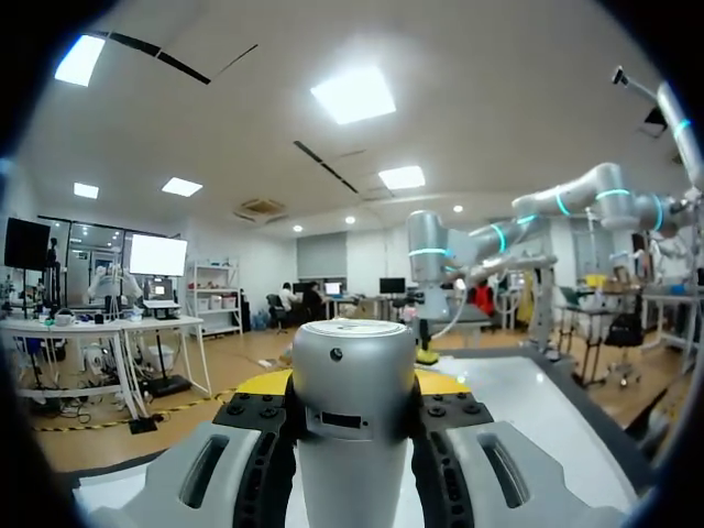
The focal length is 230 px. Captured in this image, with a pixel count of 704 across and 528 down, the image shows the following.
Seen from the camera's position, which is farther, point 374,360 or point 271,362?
point 271,362

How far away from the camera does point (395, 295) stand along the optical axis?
5069mm

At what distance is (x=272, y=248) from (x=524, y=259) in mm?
5644

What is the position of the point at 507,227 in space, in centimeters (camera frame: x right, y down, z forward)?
(51.5, -15.4, 67.0)

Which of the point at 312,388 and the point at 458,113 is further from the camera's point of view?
the point at 458,113

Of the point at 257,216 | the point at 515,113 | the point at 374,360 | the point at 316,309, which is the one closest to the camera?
the point at 374,360

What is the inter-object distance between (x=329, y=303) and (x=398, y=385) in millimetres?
5698

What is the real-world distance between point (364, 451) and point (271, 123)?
100.94 inches

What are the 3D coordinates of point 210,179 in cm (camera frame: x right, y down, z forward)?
(-218.9, -137.7, 278.4)

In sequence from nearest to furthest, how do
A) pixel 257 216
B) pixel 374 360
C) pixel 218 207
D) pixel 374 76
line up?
pixel 374 360 < pixel 374 76 < pixel 218 207 < pixel 257 216

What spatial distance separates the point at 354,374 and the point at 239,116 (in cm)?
250.2

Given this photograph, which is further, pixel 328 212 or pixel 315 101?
pixel 328 212

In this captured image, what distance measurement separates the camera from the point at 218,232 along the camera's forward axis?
450.7 cm

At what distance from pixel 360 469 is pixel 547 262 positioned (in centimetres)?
224.7

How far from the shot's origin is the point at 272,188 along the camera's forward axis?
3434 millimetres

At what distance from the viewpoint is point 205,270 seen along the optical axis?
13.936ft

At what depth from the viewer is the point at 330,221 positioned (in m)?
5.120

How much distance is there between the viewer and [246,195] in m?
3.552

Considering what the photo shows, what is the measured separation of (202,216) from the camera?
4140mm

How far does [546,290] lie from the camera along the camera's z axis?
170.5cm

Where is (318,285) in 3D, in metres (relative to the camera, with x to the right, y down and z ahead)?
(-1.013, 0.351, 6.019)

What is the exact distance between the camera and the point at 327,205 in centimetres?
435.7

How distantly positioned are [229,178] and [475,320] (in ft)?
11.586
